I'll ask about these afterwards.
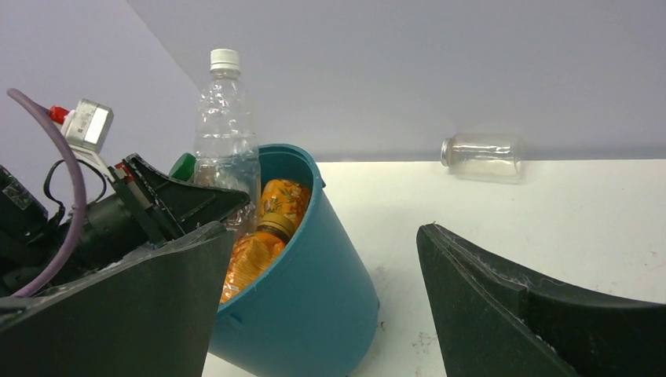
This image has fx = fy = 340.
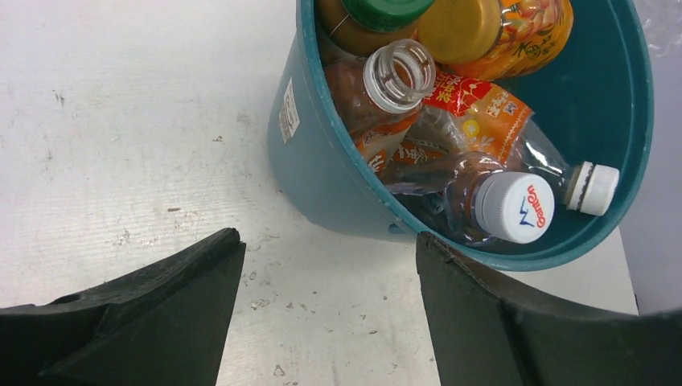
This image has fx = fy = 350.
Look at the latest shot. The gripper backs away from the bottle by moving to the left.
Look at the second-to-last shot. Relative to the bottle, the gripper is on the right.
